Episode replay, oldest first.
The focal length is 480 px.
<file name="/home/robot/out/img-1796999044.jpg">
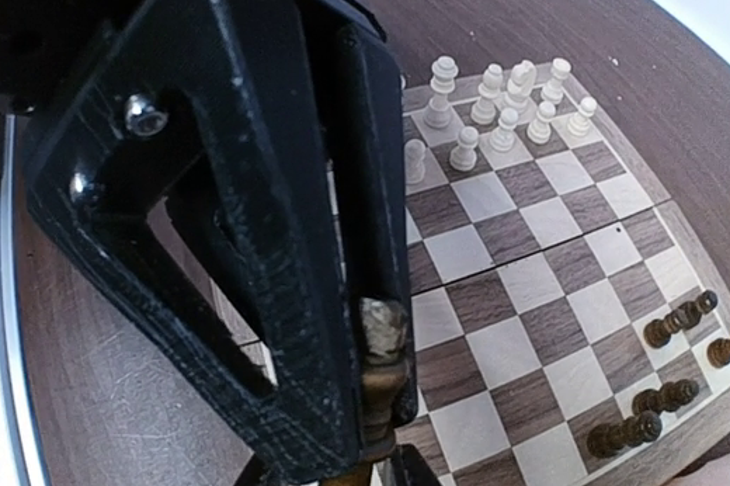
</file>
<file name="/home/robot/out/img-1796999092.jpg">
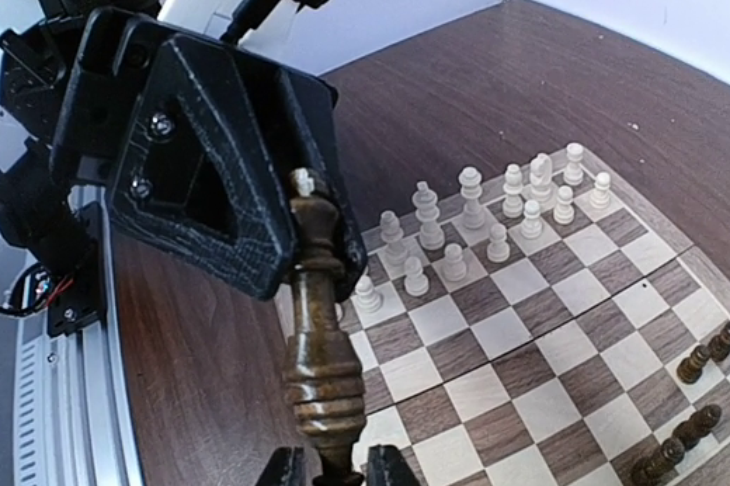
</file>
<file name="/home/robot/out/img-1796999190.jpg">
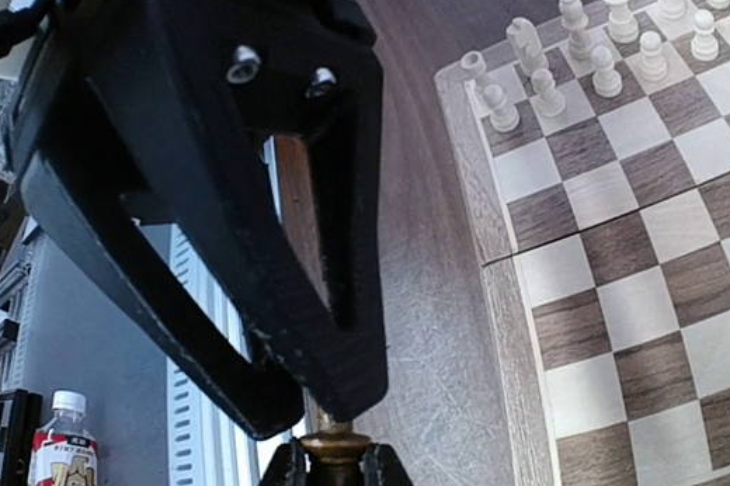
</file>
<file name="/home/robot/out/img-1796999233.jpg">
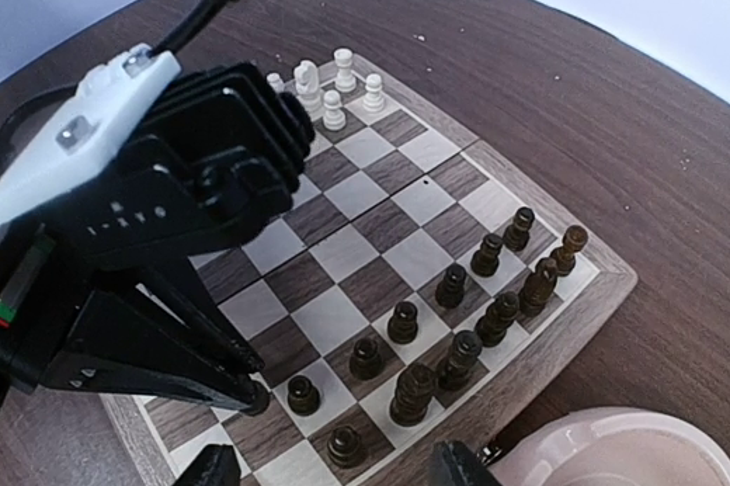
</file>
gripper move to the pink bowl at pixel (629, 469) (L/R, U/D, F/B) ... 15.7 centimeters right, 11.2 centimeters down, 5.8 centimeters forward
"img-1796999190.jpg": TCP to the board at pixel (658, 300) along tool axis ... 7.2 centimeters
